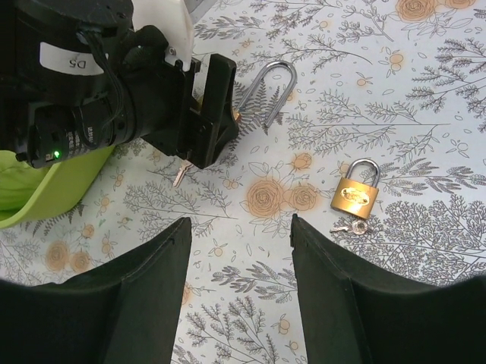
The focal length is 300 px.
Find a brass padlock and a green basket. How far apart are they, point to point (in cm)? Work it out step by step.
Brass padlock: pixel (355, 197), depth ≈ 28.4 cm
Green basket: pixel (68, 180), depth ≈ 33.5 cm
Offset in the image plane ≈ 30.4 cm
Depth offset = 33.5 - 28.4 = 5.1 cm
Distance = sqrt(offset in the image plane^2 + depth offset^2) = sqrt(30.4^2 + 5.1^2) = 30.8 cm
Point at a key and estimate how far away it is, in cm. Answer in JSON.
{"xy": [184, 170], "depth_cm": 36.0}
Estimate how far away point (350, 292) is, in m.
0.067
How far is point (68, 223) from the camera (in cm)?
39.8
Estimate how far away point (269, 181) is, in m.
0.325
